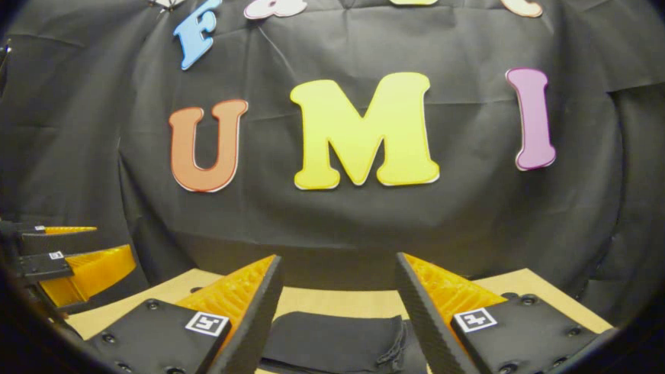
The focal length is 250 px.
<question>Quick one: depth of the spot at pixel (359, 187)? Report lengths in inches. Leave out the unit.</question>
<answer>22.6</answer>
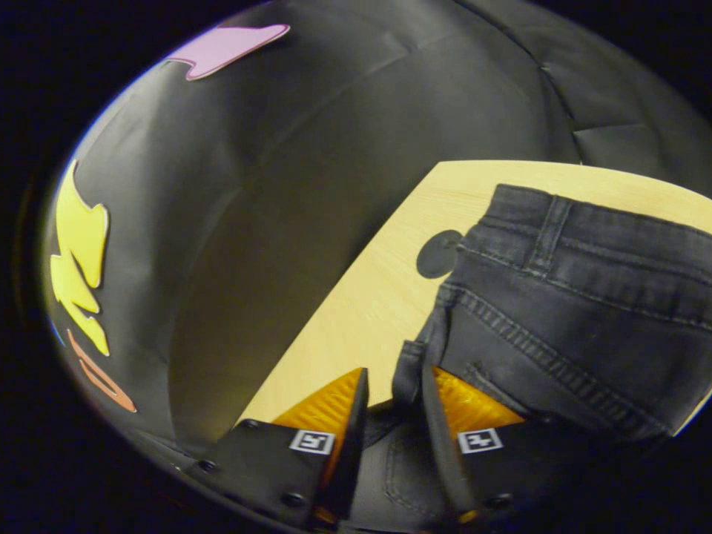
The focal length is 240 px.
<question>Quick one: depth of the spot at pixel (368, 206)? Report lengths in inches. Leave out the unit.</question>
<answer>12.4</answer>
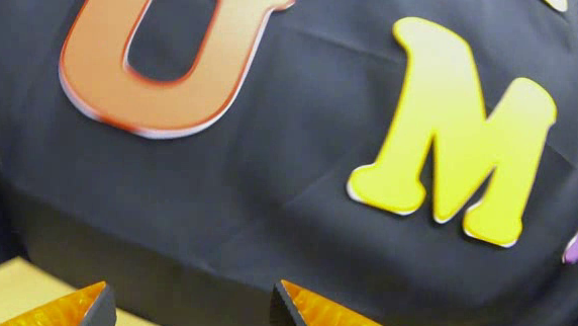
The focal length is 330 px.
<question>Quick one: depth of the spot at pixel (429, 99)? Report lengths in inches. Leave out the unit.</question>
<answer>15.2</answer>
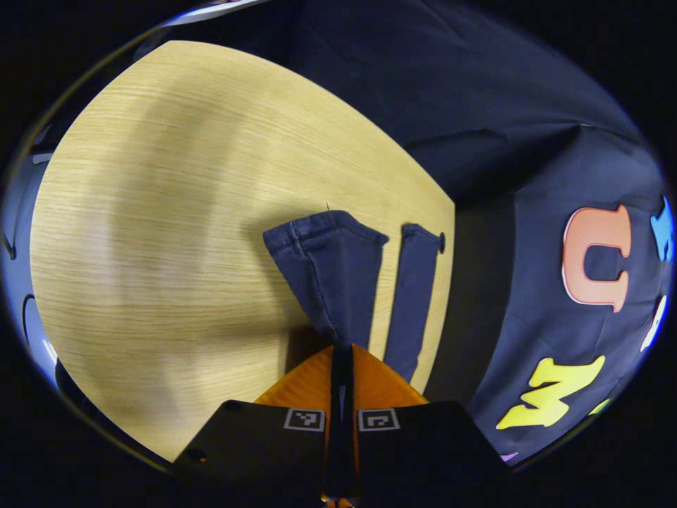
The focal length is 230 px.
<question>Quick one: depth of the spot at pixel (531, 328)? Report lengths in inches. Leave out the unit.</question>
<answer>14.4</answer>
